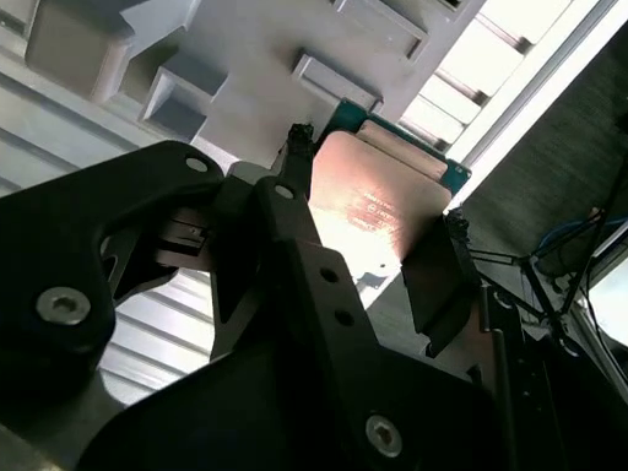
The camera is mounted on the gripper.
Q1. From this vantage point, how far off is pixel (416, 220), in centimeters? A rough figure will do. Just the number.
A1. 15

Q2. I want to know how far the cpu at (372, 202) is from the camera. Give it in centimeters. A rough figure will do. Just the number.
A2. 14

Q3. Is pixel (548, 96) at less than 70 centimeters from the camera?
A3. yes

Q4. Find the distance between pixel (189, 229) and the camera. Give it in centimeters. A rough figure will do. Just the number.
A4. 10

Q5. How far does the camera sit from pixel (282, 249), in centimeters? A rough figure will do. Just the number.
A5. 9

